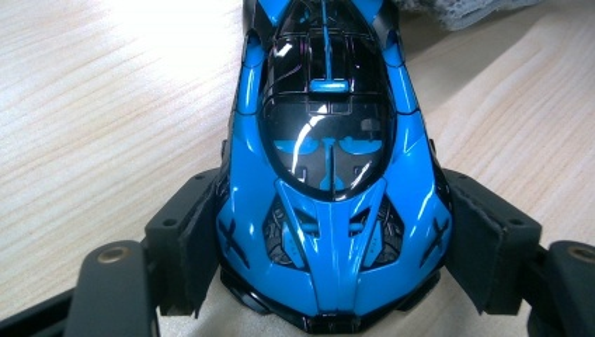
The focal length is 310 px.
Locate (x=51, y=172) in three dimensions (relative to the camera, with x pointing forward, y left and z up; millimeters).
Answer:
(117, 96, -1)

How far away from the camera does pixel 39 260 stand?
0.10m

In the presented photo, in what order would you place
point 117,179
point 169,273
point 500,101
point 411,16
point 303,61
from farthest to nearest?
1. point 411,16
2. point 500,101
3. point 117,179
4. point 303,61
5. point 169,273

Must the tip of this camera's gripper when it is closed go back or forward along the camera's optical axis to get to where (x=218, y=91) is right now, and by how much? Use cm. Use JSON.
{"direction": "forward", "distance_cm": 2.5}

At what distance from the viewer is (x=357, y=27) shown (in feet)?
0.31

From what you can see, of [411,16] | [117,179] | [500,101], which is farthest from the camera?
[411,16]

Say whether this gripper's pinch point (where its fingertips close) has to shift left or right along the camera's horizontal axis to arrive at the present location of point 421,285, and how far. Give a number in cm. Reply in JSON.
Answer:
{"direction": "right", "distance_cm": 2.1}

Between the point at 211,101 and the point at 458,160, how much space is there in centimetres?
10.7

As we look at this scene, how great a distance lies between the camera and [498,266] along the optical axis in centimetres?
6.4

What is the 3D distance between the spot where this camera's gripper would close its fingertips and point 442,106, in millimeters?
69

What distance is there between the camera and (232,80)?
5.60 inches

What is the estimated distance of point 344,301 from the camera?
7.0 cm

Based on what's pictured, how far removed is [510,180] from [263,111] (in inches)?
3.88

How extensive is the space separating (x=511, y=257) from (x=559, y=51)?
150 millimetres

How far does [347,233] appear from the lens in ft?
0.24

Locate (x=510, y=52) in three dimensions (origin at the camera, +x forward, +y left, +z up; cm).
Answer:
(15.4, -10.8, 5.9)

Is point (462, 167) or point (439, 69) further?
point (439, 69)

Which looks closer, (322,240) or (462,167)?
(322,240)

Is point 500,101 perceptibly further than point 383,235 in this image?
Yes

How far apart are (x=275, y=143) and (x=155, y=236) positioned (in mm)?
37

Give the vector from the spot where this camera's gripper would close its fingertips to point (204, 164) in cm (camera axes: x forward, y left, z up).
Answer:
(0.6, 4.6, 0.9)

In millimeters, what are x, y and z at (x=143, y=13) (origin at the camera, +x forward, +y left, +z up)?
(169, 86, 87)

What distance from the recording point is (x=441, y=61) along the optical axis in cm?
15.0

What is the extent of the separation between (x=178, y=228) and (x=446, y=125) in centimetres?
11.5

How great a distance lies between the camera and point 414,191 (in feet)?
0.26

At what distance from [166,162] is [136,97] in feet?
0.13

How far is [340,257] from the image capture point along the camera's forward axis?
0.07m
